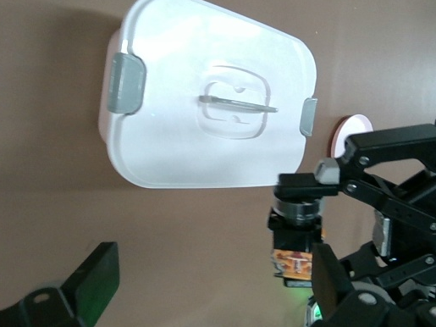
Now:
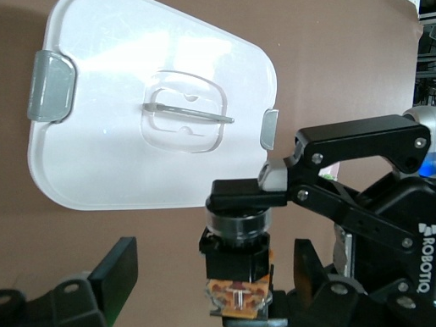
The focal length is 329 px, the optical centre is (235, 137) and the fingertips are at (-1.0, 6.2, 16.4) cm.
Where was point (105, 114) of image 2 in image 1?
[168, 106]
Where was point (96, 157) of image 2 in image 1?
[161, 144]
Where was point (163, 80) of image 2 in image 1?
[216, 74]
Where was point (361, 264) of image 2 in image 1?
[396, 242]
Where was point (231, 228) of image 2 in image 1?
[293, 211]
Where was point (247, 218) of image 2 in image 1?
[306, 205]
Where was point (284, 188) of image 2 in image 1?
[336, 182]
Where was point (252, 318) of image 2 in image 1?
[307, 279]
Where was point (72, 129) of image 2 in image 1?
[142, 119]
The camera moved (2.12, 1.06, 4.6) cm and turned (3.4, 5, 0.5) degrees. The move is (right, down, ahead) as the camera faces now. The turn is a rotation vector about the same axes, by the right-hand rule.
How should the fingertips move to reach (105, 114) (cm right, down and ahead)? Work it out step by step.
In image 1: (168, 106)
Lens distortion: small
Without the rotation = (168, 106) rotated by (-3.4, -5, -0.5) degrees = (138, 126)
Parallax in x = 138 - 105 = 33 px
Pixels from centre = 138 - 235 = -97 px
Depth = (focal length * move right - pixels from centre * move ahead) / parallax = (329 * 2.12 - (-97) * 4.6) / 33 = (697.48 - (-446.2)) / 33 = 1143.68 / 33 = 34.7 cm
Right of the camera = (x - centre x) * depth / focal length = (105 - 235) * 34.7 / 329 = -13.7 cm
Down from the camera = (y - centre y) * depth / focal length = (114 - 137) * 34.7 / 329 = -2.4 cm
Offset = (right, down, depth) - fingertips = (-13.7, -2.4, 34.7) - (-1.0, 6.2, 16.4) = (-12.7, -8.6, 18.3) cm
Is that point where the fingertips would close? no
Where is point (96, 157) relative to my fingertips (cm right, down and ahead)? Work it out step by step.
In image 1: (161, 144)
Lens distortion: small
Without the rotation = (161, 144) rotated by (-3.4, -5, -0.5) degrees = (130, 165)
Parallax in x = 130 - 96 = 34 px
Pixels from centre = 130 - 235 = -105 px
Depth = (focal length * move right - pixels from centre * move ahead) / parallax = (329 * 2.12 - (-105) * 4.6) / 34 = (697.48 - (-483)) / 34 = 1180.48 / 34 = 34.7 cm
Right of the camera: about -14.8 cm
Down from the camera: about 2.2 cm
Offset = (right, down, depth) - fingertips = (-14.8, 2.2, 34.7) - (-1.0, 6.2, 16.4) = (-13.8, -4.0, 18.3) cm
Is that point where the fingertips would close? no
